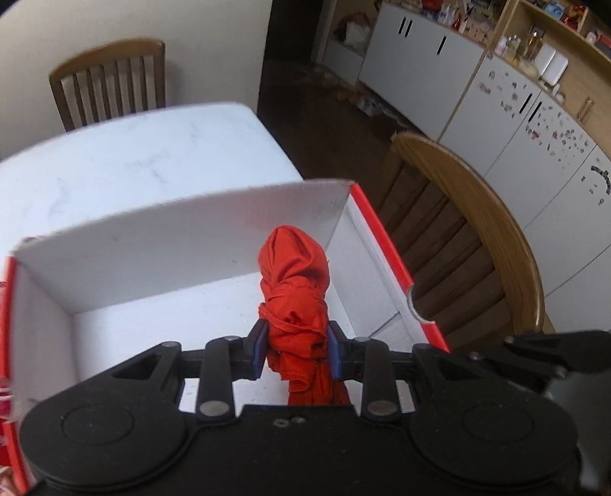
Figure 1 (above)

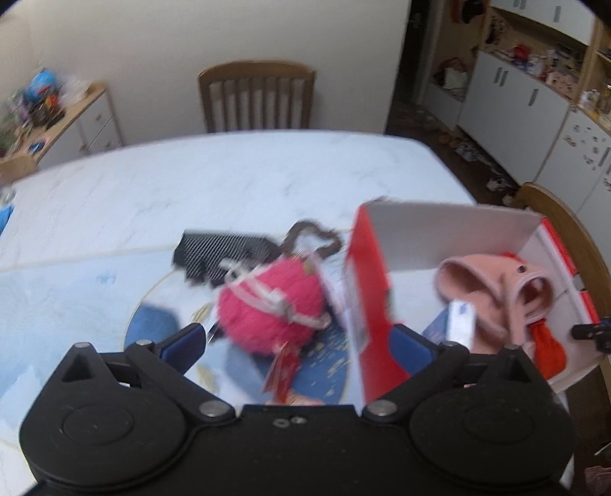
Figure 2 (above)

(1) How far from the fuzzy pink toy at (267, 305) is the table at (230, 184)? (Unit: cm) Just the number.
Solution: 29.7
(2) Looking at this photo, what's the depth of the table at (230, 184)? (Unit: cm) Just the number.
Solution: 44.6
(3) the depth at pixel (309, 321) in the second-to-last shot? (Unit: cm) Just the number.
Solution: 13.2
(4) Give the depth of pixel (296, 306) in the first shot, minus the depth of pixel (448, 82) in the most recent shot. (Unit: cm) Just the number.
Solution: -203.5
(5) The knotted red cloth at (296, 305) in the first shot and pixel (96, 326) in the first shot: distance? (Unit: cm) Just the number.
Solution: 22.7
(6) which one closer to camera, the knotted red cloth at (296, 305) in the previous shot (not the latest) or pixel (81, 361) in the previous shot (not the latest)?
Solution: knotted red cloth at (296, 305) in the previous shot (not the latest)
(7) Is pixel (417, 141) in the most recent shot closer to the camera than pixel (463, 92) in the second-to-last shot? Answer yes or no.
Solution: No
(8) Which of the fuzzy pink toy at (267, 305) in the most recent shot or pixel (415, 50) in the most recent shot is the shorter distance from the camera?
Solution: fuzzy pink toy at (267, 305) in the most recent shot
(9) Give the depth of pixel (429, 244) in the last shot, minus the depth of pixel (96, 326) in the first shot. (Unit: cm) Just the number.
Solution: 8.6
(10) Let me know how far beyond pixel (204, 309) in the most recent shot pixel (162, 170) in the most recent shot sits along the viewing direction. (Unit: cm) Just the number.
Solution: 16.2
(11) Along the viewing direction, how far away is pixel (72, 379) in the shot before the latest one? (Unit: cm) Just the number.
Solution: 18.5
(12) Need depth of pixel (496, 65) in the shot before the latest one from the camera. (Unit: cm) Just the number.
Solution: 103.8
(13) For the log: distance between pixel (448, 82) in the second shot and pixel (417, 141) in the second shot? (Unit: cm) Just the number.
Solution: 88.2
